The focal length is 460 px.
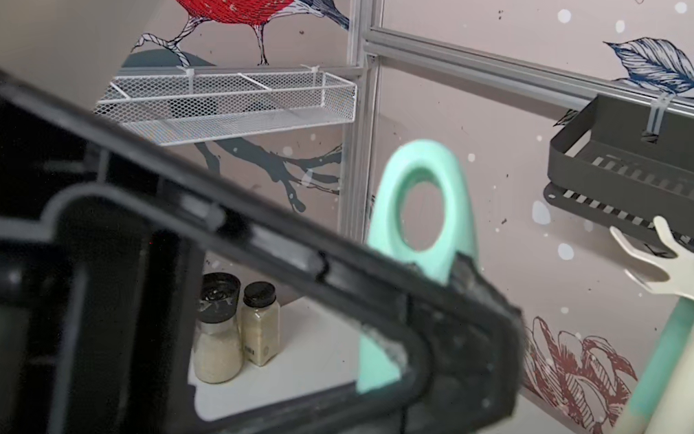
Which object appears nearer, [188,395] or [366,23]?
[188,395]

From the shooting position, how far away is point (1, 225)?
6.1cm

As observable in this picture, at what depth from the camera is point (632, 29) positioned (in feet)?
1.624

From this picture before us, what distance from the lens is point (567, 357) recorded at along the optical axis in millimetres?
647

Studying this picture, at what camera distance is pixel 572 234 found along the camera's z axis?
608 millimetres

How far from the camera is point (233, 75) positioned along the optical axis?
0.618 m

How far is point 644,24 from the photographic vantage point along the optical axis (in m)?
0.485

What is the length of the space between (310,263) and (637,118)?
0.511 meters

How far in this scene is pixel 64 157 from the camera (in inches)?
2.65

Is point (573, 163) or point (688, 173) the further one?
point (688, 173)

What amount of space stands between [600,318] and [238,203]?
662 millimetres

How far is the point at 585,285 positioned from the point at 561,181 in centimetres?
24.9

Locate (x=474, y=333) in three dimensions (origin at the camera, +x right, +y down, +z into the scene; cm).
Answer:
(2.0, 1.7, 7.0)

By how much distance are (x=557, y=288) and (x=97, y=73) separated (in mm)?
659

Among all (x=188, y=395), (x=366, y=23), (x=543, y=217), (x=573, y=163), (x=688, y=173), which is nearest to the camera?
(x=188, y=395)

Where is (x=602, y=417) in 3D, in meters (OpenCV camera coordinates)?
(0.365, 0.265, 0.619)

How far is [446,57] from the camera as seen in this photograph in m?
0.638

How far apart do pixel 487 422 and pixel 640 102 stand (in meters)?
0.497

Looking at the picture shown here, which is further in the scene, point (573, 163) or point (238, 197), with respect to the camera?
point (573, 163)

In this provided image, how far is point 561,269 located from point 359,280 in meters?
0.642

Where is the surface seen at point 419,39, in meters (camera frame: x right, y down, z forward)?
(0.112, -0.246, 0.677)

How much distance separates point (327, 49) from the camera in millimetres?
748

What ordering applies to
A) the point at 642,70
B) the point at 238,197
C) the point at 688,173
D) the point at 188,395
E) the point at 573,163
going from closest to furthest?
the point at 238,197 < the point at 188,395 < the point at 573,163 < the point at 688,173 < the point at 642,70
